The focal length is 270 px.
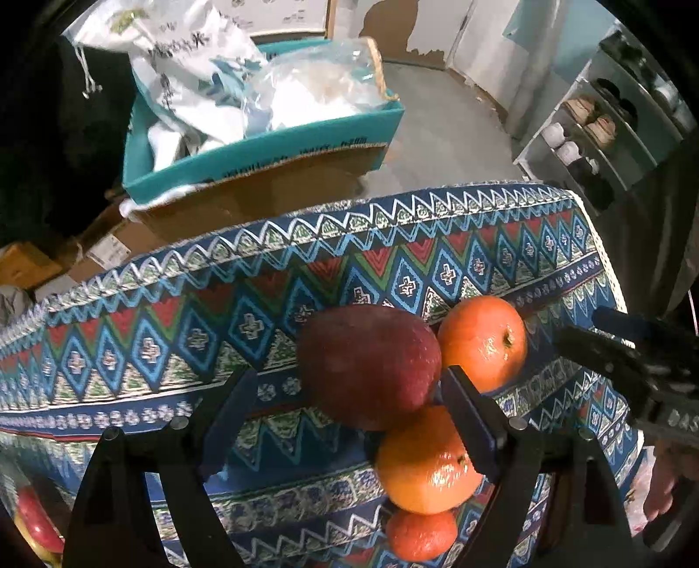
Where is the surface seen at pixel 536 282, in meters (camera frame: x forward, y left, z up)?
(0.210, -0.180, 0.012)

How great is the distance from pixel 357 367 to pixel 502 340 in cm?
8.8

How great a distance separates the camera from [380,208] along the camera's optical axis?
0.590 ft

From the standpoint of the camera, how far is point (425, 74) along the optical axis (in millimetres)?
1039

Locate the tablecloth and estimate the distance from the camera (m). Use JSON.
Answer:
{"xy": [175, 332], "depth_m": 0.142}

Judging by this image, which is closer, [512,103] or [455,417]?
[455,417]

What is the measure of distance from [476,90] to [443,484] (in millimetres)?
1722

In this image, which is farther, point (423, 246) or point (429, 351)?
point (423, 246)

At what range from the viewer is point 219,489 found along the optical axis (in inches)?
4.81

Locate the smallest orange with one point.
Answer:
(420, 535)

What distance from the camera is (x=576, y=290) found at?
0.213 meters

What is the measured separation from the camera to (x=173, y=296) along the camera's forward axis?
5.64 inches

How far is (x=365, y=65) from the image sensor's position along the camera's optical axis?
21.9 centimetres

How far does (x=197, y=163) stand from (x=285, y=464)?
0.277m

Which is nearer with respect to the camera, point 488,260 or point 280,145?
point 488,260

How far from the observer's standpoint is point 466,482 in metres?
0.107

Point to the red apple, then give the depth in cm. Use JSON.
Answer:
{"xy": [369, 365], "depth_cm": 10.6}

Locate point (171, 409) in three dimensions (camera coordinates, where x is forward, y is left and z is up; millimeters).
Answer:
(131, 111, -72)

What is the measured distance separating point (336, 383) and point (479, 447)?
63mm

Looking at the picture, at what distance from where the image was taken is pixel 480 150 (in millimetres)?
844
